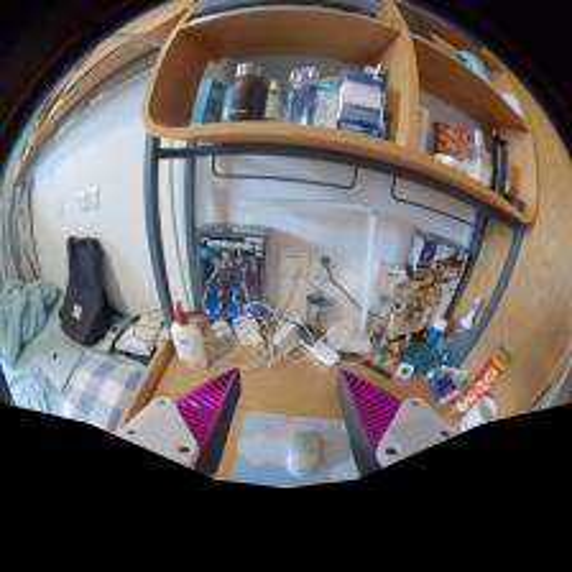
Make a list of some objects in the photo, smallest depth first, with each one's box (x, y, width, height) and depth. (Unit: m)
- white computer mouse: [286, 429, 36, 49], 0.322 m
- blue mouse pad: [230, 411, 130, 74], 0.379 m
- white bottle with red cap: [171, 301, 38, 69], 0.468 m
- robot model kit box: [406, 230, 64, 102], 0.530 m
- blue spray bottle: [437, 296, 43, 72], 0.554 m
- robot model kit box: [197, 222, 74, 100], 0.572 m
- white power strip: [301, 340, 39, 28], 0.574 m

